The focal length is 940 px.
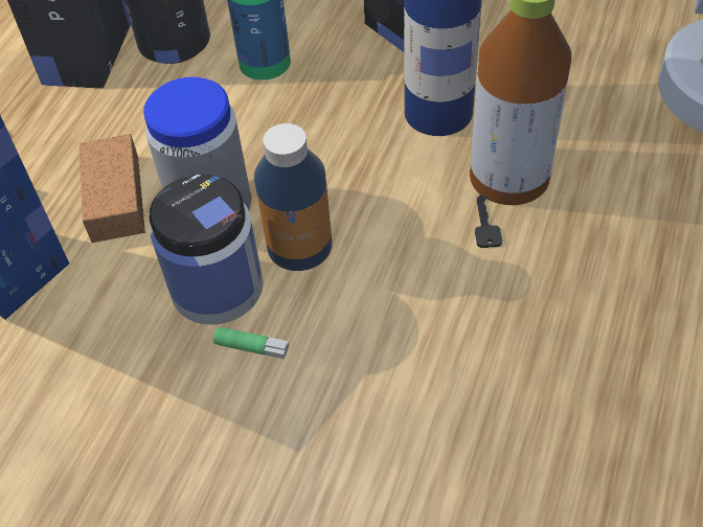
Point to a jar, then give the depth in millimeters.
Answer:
(206,249), 631 millimeters

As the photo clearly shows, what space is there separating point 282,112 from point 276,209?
0.625 feet

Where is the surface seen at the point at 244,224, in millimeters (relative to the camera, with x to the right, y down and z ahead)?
(-75, -27, 655)

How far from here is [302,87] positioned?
2.814 ft

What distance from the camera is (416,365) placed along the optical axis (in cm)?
67.4

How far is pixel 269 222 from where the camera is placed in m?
0.693

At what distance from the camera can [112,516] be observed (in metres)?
0.615

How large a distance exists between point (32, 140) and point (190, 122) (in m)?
0.235

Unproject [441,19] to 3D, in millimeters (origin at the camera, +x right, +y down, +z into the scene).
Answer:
(68, -185, 713)

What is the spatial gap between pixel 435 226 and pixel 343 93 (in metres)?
0.175

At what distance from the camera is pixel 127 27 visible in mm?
915

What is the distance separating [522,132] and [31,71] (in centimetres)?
48.1

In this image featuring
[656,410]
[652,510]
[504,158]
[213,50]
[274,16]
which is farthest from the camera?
[213,50]

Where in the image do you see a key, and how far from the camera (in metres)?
[485, 228], 0.744 metres

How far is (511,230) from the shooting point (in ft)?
2.445

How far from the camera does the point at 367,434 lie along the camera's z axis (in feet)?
2.110

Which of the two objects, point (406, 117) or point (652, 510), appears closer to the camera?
point (652, 510)

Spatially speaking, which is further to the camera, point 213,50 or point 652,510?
point 213,50

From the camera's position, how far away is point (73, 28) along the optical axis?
815 millimetres
